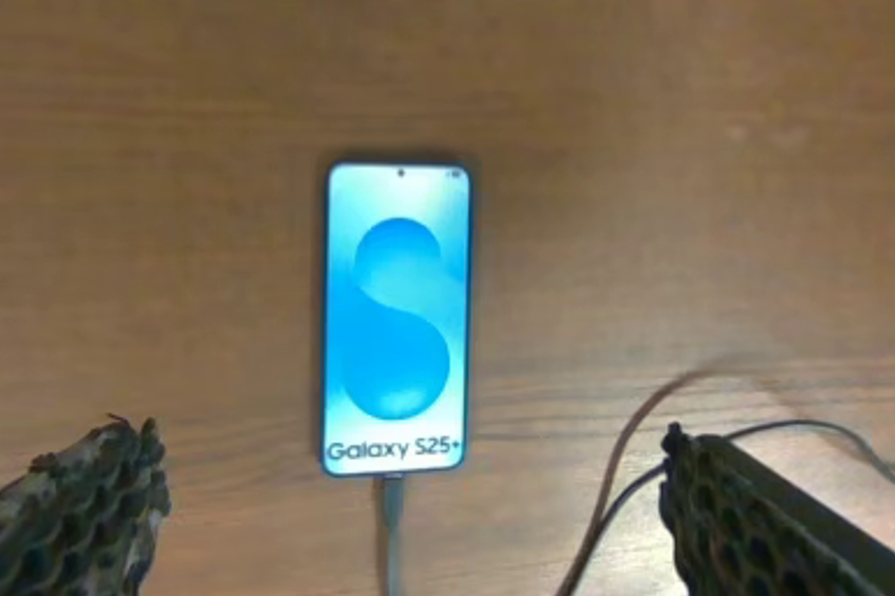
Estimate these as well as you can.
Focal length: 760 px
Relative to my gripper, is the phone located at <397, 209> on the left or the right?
left
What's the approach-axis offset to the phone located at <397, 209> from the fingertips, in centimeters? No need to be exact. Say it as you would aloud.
twenty-seven centimetres
